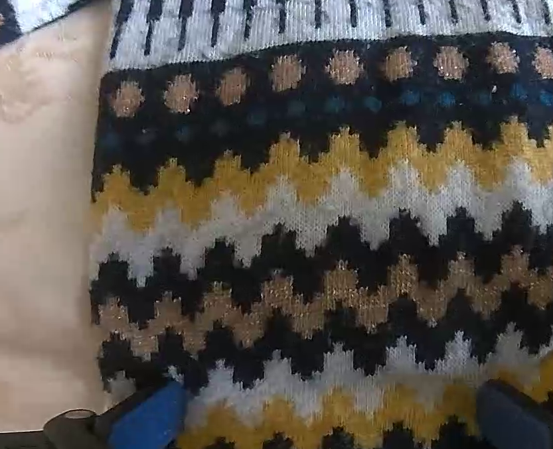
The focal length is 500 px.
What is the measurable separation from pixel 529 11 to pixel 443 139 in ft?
0.212

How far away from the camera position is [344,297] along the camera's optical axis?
0.136 metres

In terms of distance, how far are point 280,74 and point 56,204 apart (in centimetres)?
8.0

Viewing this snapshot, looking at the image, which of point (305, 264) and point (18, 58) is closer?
point (305, 264)

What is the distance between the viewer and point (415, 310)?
0.134 meters

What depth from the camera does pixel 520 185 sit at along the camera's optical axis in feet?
0.436

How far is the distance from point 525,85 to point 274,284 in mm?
100

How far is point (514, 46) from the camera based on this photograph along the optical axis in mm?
143

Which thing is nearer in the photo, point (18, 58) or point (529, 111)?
point (529, 111)

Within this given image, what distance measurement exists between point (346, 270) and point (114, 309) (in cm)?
6.8

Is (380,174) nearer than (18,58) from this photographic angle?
Yes

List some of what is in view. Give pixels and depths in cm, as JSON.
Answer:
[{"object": "knit sweater", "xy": [405, 200], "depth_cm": 13.6}]

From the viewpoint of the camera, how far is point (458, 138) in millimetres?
138

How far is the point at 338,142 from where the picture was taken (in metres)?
0.141

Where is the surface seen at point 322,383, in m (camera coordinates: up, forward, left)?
(-0.044, 0.134, -0.013)

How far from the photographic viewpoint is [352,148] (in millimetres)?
141

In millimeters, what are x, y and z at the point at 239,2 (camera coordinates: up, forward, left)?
(74, 155, 14)

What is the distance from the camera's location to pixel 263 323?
137 mm
